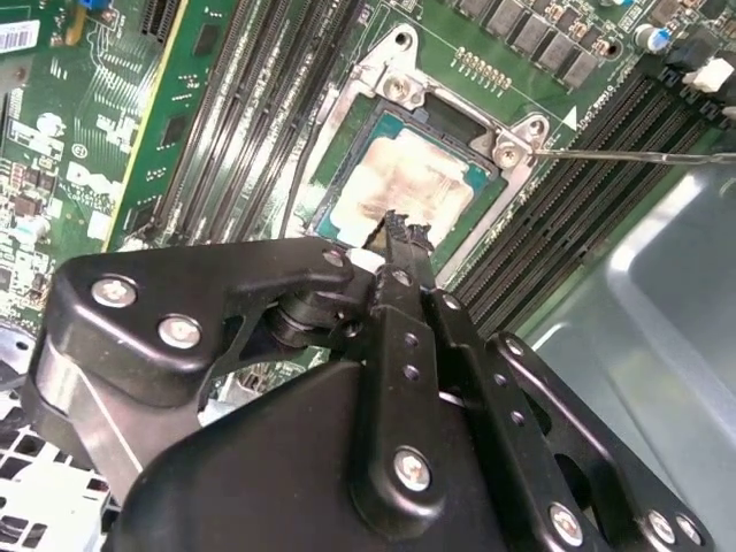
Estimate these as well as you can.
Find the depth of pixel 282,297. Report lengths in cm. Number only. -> 10.7
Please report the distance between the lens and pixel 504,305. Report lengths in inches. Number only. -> 7.9
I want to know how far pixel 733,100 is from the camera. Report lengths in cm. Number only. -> 14.4
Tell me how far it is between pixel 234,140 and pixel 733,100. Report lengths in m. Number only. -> 0.165
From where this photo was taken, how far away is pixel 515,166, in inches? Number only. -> 6.5
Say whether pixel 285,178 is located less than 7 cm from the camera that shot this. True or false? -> false
